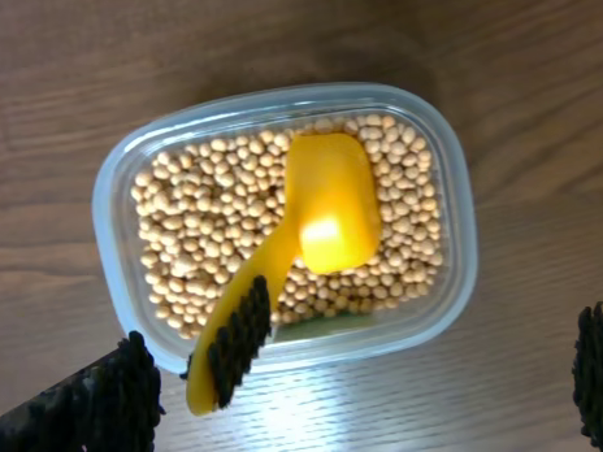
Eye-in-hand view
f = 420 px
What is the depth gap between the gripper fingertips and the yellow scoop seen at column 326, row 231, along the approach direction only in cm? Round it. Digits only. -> 8
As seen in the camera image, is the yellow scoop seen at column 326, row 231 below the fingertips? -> no
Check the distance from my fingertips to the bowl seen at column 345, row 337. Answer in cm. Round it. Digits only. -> 9
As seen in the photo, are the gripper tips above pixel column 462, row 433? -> yes
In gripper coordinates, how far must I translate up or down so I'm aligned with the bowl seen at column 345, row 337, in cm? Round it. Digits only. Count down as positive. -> 6
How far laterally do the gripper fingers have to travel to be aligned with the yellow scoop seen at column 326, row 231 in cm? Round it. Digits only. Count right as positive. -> -1
